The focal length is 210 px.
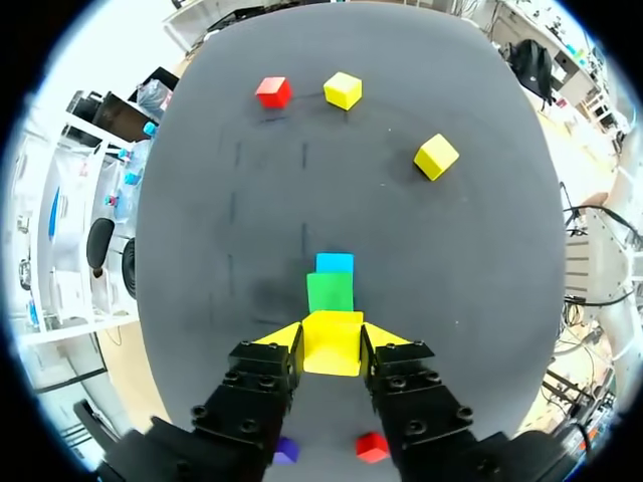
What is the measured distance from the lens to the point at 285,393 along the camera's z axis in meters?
0.061

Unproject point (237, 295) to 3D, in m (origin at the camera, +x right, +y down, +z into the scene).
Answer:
(-0.102, 0.054, 0.209)

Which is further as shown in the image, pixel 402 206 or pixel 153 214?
pixel 153 214

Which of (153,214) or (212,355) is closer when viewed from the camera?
(212,355)

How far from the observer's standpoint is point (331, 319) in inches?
4.17

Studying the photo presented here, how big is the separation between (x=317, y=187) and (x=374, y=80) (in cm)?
16.8

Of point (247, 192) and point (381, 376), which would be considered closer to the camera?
point (381, 376)

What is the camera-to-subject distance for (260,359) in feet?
0.220

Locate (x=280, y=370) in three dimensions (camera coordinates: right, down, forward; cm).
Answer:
(-1.8, 4.4, 6.4)

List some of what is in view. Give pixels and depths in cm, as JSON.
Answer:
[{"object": "yellow cube", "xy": [332, 353], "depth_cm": 9.5}]

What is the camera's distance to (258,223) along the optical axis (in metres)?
0.210

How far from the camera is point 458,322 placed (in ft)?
0.597

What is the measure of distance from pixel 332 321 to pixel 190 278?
208 millimetres

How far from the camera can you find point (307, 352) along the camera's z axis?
96mm

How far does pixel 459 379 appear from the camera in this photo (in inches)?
6.94

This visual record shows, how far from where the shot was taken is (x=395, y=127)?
201mm

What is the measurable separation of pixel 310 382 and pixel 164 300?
0.740 ft

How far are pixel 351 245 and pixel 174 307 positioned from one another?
24.6cm
